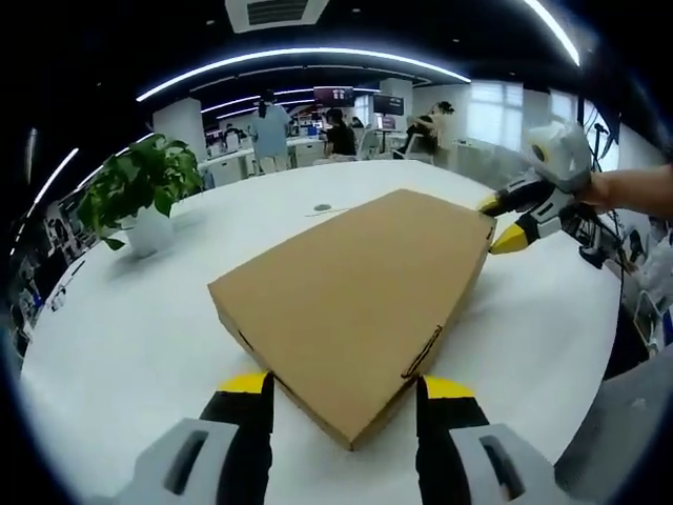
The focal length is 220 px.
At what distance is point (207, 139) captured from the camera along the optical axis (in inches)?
163.87

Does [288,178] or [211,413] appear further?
[288,178]

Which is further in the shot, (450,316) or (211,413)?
(450,316)

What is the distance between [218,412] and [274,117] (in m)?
2.803

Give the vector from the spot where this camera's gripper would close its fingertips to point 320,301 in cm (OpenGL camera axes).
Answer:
(-1.3, 3.4, -0.7)

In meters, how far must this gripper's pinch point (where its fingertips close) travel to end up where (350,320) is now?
0.026

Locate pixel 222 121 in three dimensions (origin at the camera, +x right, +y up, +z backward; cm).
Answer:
(-333.4, 409.1, -419.6)

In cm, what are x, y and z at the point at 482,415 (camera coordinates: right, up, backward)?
(5.4, -5.6, -6.3)

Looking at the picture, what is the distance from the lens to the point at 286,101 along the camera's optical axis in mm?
4453

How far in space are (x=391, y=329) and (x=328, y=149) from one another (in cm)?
280.5

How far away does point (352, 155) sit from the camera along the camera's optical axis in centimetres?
238.3

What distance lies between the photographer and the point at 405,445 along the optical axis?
132mm

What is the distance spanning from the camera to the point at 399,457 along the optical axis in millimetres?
125

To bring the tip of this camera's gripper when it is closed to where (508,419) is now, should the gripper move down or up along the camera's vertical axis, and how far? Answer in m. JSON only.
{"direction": "down", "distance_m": 0.083}

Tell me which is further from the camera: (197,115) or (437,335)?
(197,115)

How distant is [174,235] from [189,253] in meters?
0.180

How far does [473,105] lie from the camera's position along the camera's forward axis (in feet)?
10.413

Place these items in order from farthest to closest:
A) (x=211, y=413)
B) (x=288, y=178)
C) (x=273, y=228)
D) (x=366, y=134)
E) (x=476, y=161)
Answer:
(x=476, y=161) > (x=366, y=134) > (x=288, y=178) > (x=273, y=228) > (x=211, y=413)

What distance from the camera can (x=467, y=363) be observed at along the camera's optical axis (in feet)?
0.607

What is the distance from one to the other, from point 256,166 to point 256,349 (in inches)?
125.99

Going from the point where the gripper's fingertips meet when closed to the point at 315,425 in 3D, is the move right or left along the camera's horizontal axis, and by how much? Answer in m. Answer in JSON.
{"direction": "left", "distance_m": 0.023}

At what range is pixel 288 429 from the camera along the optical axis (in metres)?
0.146

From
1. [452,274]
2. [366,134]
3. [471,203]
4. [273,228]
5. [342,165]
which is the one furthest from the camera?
[366,134]

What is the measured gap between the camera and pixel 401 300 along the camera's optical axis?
130 mm

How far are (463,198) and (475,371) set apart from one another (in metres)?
0.559

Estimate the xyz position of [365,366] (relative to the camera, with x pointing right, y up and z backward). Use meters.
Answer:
(0.009, -0.043, -0.097)

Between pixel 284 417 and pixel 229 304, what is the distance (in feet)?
0.352
